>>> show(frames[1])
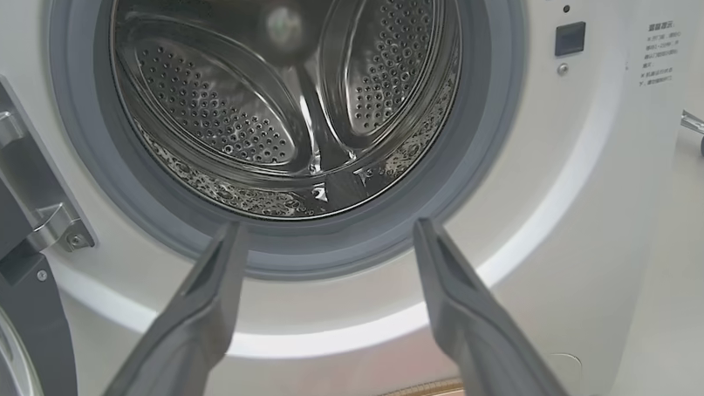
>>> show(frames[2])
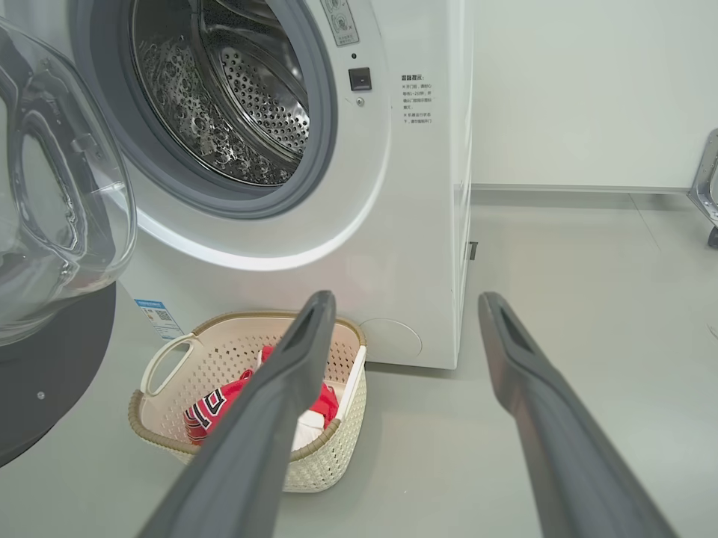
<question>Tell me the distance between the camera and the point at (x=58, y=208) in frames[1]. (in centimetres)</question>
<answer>27.1 cm</answer>
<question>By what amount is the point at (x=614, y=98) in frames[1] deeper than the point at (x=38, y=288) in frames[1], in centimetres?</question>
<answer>5.2 cm</answer>
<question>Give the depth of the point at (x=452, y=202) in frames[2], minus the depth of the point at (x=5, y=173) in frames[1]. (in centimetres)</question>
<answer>12.6 cm</answer>
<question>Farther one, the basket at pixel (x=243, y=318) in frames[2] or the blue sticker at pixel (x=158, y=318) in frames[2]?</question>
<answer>The blue sticker</answer>
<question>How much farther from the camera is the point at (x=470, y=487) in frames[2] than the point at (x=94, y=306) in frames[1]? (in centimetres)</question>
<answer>10.5 cm</answer>
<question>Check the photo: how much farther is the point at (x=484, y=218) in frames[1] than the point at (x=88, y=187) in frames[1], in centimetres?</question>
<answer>7.1 cm</answer>
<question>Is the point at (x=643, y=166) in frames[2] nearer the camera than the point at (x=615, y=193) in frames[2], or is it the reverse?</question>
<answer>The point at (x=643, y=166) in frames[2]</answer>
